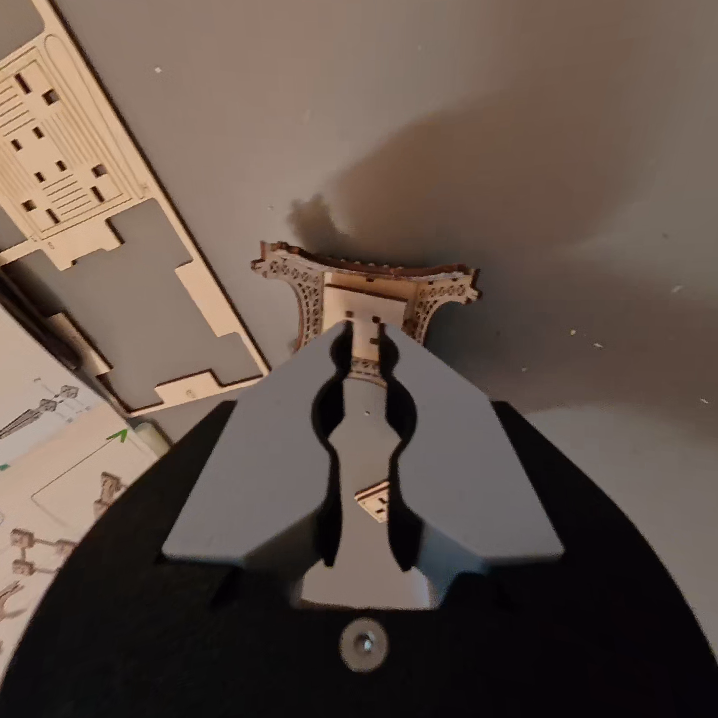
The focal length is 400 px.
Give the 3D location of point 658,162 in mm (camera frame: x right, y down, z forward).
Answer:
(95, -62, 128)

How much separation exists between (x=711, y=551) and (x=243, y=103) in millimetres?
321

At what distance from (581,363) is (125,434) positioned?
0.223 m

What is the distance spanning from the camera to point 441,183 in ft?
0.457

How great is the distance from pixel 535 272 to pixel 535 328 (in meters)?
0.024

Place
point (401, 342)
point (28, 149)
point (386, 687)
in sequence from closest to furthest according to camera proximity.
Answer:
point (386, 687), point (401, 342), point (28, 149)

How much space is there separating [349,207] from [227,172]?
4.5cm

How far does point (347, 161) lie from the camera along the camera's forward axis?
5.49 inches

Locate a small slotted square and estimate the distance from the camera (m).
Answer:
(375, 501), 0.227 m

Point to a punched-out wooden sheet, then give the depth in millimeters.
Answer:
(43,158), 149 millimeters

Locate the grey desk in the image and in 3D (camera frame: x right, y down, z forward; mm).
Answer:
[563,96], at (62, -79, 122)

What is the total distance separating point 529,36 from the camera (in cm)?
11.6

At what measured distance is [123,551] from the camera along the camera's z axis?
6.4 cm

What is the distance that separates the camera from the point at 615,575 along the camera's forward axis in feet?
0.197

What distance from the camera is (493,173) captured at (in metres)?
0.136

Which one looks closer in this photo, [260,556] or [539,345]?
[260,556]

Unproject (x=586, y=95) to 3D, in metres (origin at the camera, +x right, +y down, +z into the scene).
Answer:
(0.068, -0.079, 0.121)

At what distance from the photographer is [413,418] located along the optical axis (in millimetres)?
94

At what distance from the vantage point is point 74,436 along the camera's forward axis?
0.202 metres
